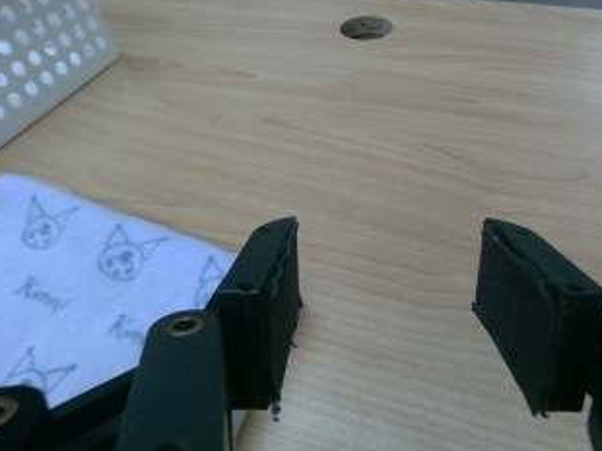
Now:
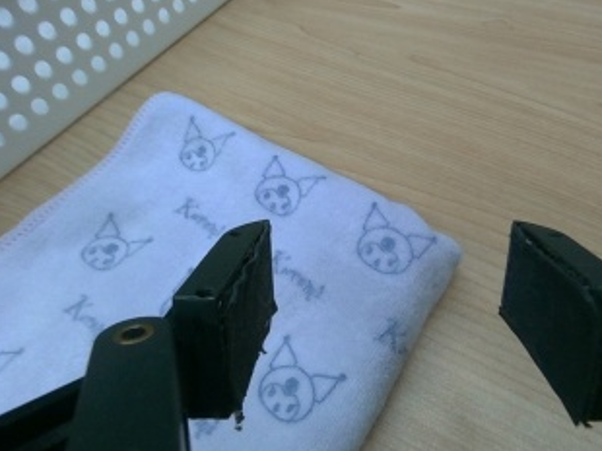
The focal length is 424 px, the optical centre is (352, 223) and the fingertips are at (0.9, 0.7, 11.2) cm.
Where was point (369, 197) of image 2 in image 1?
[207, 251]
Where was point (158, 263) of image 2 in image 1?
out of view
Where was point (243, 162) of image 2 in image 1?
[87, 234]
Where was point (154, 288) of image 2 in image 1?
out of view
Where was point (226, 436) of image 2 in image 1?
out of view
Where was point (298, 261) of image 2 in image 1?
[139, 322]
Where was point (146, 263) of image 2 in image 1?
out of view
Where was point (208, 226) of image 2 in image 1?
[51, 302]
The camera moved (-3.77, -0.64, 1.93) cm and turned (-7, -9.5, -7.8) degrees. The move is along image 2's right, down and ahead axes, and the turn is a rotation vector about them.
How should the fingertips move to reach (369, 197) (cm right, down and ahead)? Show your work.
In image 1: (207, 251)
Lens distortion: small
With the camera's turn undone = (207, 251) rotated by (7, 9.5, 7.8) degrees = (283, 185)
Shift in x = 283 - 369 = -86 px
Pixels from centre = 283 - 352 = -69 px
Depth = (focal length * move right - pixels from centre * move ahead) / shift = (424 * (-3.77) - (-69) * 1.93) / (-86) = (-1598.48 - (-133.17)) / (-86) = -1465.31 / (-86) = 17.0 cm
Right of the camera = (x - centre x) * depth / focal length = (369 - 352) * 17.0 / 424 = 0.7 cm
Down from the camera = (y - centre y) * depth / focal length = (197 - 223) * 17.0 / 424 = -1.0 cm
From the fingertips = (right, down, depth) - fingertips = (0.7, -1.0, 17.0) - (0.9, 0.7, 11.2) = (-0.2, -1.7, 5.8) cm
Is that point where the fingertips would close? no
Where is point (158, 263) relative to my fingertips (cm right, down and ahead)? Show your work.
In image 1: out of view, so can't triangulate
Depth by eye ≈ 17.3 cm
Right of the camera = (x - centre x) * depth / focal length = (158 - 352) * 17.3 / 424 = -7.9 cm
Down from the camera = (y - centre y) * depth / focal length = (263 - 223) * 17.3 / 424 = 1.6 cm
From the fingertips = (right, down, depth) - fingertips = (-7.9, 1.6, 17.3) - (0.9, 0.7, 11.2) = (-8.8, 0.9, 6.1) cm
Is that point where the fingertips would close? no
